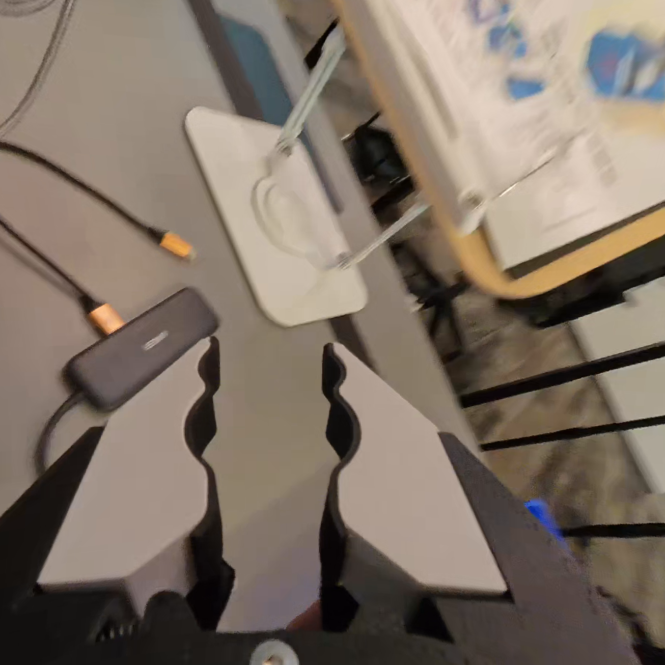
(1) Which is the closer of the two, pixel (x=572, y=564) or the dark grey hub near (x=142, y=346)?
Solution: Pixel (x=572, y=564), by the look of it.
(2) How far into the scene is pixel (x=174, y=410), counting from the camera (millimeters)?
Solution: Roughly 92 mm from the viewpoint.
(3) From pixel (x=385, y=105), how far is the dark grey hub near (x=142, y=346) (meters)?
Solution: Roughly 0.240 m.
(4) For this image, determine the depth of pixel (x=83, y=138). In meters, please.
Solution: That's 0.303 m.
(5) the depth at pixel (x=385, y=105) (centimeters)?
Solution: I'd estimate 32.3 cm.
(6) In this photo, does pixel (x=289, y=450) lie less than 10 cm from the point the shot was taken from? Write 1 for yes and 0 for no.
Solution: 0
